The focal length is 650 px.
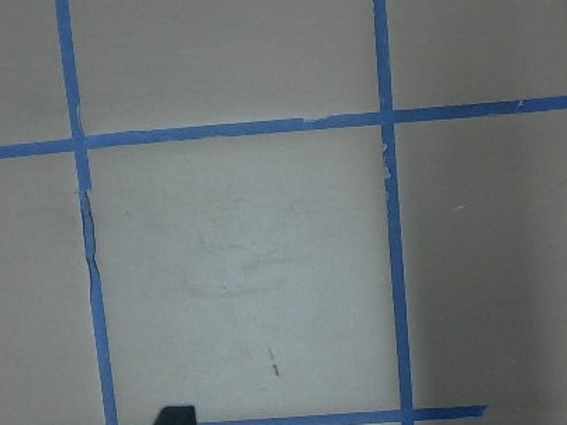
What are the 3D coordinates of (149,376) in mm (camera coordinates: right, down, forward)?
(-106, 131, 540)

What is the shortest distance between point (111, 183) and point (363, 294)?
0.214 m

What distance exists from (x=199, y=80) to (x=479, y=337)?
0.294 meters

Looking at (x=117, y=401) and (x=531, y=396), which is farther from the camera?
(x=117, y=401)

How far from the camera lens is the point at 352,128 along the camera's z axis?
1.616 feet

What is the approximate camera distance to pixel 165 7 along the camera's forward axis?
49.4cm

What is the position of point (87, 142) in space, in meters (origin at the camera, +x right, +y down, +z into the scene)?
(-0.150, -0.054, 0.517)

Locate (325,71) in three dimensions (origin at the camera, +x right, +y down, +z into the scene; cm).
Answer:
(3.2, -10.7, 48.8)

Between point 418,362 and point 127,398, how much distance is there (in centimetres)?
23.6

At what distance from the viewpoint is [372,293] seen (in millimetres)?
510

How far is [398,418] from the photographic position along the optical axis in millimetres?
522

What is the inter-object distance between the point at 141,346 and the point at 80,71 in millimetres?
221

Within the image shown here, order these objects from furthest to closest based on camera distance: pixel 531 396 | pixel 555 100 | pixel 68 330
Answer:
pixel 68 330, pixel 531 396, pixel 555 100

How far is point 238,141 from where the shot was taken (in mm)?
504

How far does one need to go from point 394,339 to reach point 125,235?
0.226m

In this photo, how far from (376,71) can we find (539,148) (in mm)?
137

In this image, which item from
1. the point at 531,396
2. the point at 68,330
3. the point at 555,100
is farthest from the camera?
the point at 68,330

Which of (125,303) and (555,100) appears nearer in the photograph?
(555,100)

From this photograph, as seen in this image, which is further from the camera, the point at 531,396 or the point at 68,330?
the point at 68,330

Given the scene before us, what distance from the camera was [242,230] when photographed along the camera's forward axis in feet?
1.685

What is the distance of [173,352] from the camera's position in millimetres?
535

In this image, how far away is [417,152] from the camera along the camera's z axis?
490 millimetres

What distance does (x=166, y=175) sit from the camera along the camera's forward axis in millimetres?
514
